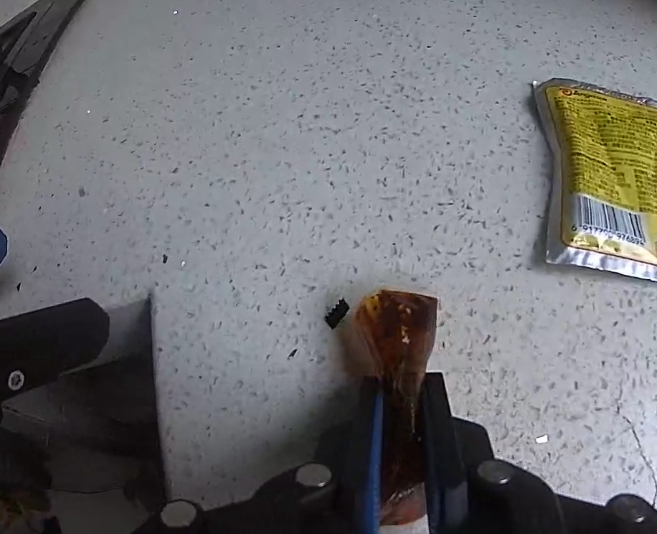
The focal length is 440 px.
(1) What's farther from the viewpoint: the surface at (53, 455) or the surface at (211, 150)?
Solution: The surface at (211, 150).
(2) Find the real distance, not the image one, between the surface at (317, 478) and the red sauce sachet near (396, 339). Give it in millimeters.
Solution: Approximately 49 mm.
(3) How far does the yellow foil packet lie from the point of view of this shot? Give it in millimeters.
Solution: Approximately 139 mm.
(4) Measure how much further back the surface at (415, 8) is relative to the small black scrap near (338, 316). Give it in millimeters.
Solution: Approximately 80 mm.
